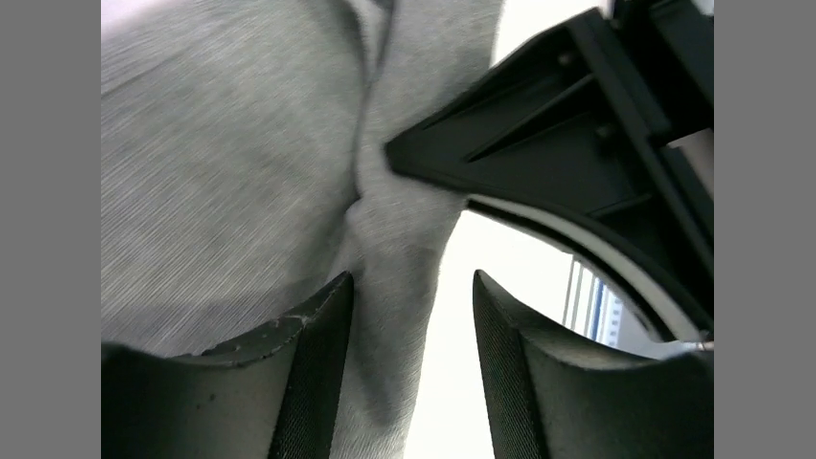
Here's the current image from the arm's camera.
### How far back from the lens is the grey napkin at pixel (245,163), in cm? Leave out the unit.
12.6

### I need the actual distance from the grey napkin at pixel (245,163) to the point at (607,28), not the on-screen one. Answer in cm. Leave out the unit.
12.2

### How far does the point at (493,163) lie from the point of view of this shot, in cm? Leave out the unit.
12.8

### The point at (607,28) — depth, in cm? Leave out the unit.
11.1

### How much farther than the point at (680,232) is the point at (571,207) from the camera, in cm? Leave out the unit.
2.0

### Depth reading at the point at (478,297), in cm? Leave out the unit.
13.1

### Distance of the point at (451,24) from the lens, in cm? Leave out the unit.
14.4

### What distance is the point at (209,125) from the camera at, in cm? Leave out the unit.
11.8

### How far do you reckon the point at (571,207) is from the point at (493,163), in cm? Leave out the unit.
3.0

